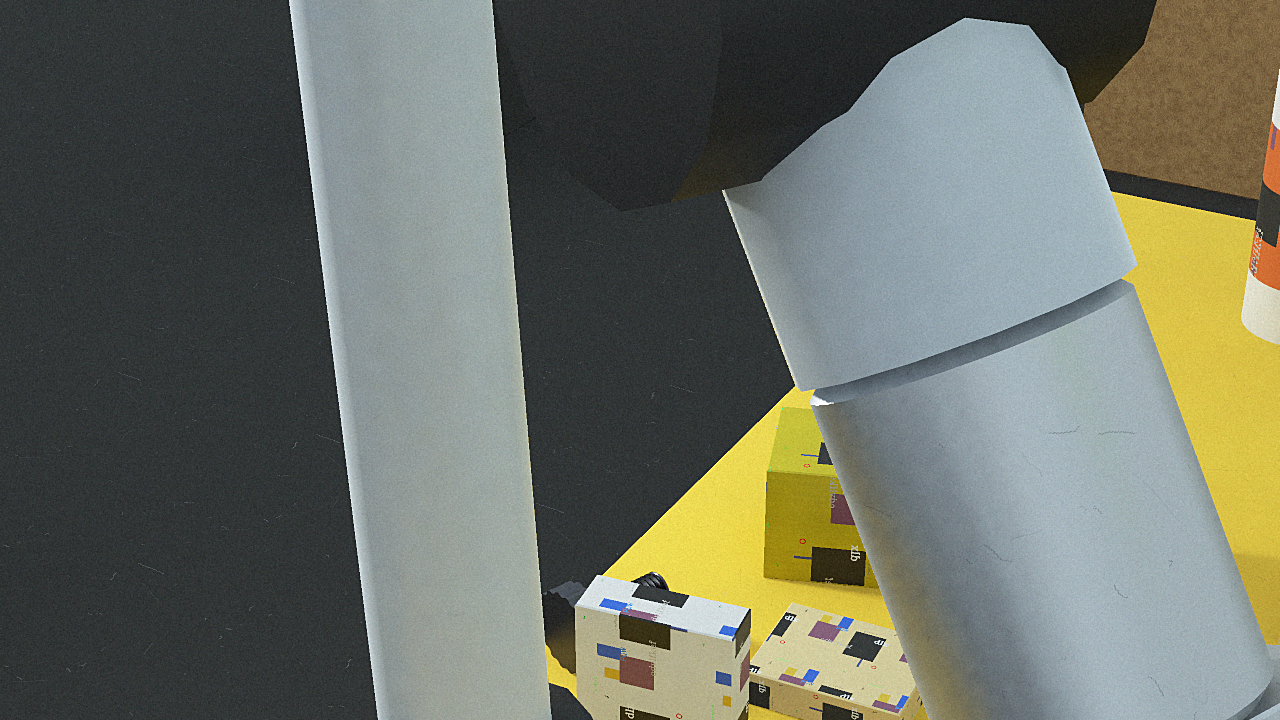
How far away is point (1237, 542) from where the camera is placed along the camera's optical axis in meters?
1.19

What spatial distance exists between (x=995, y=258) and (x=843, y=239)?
0.02m

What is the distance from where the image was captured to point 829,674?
104.4cm

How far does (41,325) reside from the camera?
3.09m

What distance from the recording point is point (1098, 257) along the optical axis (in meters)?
0.32

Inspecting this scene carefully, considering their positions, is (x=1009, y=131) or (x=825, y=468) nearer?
(x=1009, y=131)

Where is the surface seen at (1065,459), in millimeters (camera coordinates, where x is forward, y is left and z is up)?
(310, -65, -15)

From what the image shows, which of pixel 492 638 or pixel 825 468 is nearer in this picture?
pixel 492 638

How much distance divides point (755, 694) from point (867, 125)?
2.534ft

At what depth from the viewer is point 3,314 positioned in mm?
3121

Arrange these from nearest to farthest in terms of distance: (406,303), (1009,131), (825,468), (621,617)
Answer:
(1009,131) → (406,303) → (621,617) → (825,468)

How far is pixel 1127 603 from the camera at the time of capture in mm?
312

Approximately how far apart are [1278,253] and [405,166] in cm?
93.2

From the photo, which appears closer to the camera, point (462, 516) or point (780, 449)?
point (462, 516)

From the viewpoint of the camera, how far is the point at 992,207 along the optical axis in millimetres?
308

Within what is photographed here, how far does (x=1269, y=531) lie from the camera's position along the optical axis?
47.10 inches

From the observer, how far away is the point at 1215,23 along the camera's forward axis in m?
3.38

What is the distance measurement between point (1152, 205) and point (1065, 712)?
4.416 ft

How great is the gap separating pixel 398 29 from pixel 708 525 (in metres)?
0.67

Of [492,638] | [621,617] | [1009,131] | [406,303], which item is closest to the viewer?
[1009,131]

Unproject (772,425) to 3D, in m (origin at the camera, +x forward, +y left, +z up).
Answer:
(1.306, -0.085, -0.042)

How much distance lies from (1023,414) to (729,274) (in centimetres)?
292.9

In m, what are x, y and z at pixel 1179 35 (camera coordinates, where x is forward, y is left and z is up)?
(3.419, -0.908, 0.546)
